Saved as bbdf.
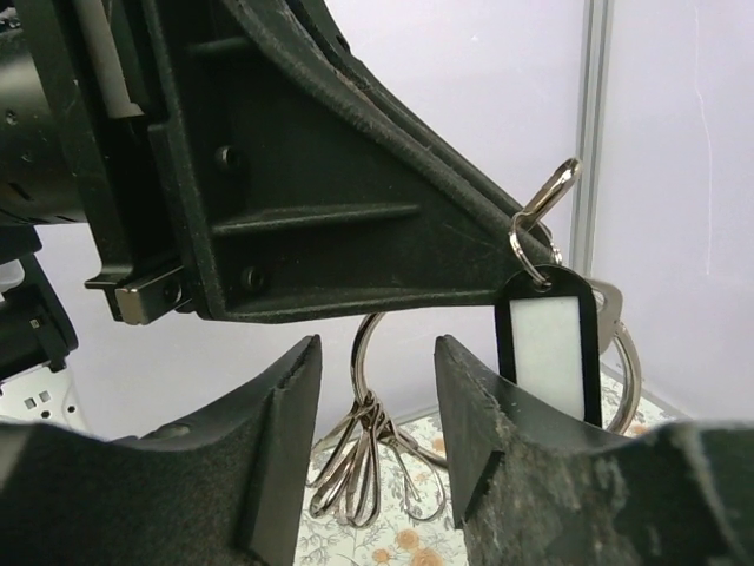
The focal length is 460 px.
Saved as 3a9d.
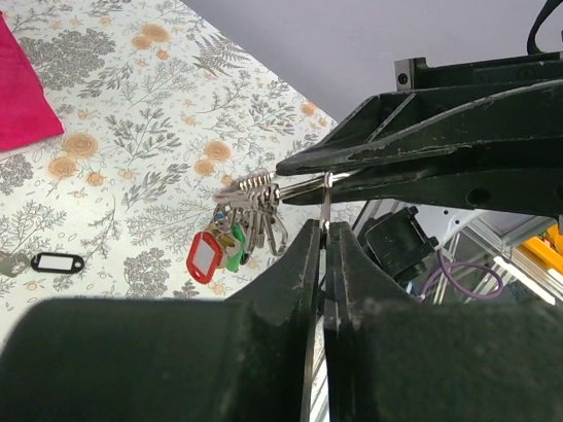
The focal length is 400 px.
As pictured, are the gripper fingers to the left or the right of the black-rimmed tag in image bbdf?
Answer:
Left.
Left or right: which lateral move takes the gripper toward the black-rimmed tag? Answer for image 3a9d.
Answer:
Left.
